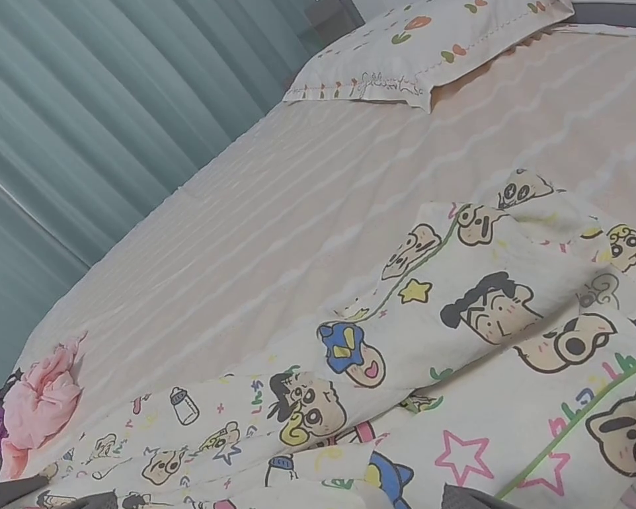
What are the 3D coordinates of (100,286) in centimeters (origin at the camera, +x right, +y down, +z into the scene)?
(-66.8, 7.7, 92.9)

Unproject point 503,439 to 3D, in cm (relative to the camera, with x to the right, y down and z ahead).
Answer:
(8.1, 7.3, 12.3)

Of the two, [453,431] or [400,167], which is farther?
[400,167]

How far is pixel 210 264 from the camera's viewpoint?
0.510 meters

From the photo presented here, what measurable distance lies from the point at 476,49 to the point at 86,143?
1536 mm

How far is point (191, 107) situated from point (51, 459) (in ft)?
4.829

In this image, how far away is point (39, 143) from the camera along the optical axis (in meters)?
1.248

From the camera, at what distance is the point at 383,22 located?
0.863 metres

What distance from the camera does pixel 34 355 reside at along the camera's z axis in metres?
0.892

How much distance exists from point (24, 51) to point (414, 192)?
1.729m

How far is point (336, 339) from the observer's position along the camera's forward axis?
21.1cm

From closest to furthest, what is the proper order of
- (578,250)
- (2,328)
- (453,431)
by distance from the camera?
(453,431) < (578,250) < (2,328)

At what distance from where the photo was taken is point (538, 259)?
17.5 centimetres

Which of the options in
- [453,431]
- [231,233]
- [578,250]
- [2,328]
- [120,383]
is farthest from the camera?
[2,328]

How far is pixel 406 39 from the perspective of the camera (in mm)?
528

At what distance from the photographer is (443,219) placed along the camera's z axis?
0.789 ft

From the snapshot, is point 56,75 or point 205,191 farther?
point 56,75

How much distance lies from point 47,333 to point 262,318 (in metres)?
1.130

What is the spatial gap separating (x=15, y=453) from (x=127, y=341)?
31.6cm

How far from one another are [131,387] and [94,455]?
115 mm

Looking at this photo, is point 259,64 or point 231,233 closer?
point 231,233

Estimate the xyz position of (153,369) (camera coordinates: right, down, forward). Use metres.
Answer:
(-0.205, 0.139, 0.377)

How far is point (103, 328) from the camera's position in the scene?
613mm
